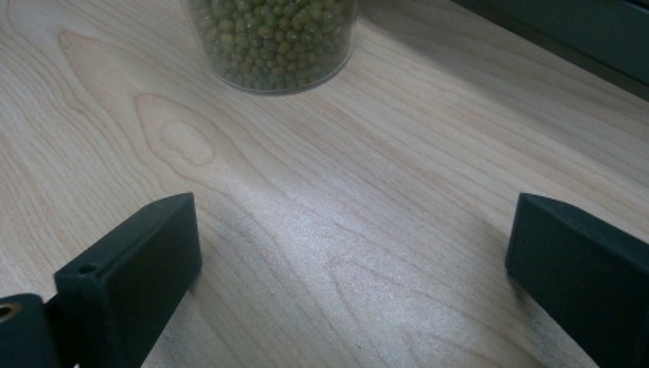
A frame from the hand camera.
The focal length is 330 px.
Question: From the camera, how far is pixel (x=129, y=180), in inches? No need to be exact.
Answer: 4

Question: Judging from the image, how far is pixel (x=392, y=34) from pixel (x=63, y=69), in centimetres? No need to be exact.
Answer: 13

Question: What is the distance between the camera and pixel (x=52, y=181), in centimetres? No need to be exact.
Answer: 10

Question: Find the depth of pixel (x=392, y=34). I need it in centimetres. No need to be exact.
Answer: 13

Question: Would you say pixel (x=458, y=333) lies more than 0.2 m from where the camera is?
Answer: No.

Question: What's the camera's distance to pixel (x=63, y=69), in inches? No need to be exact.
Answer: 5

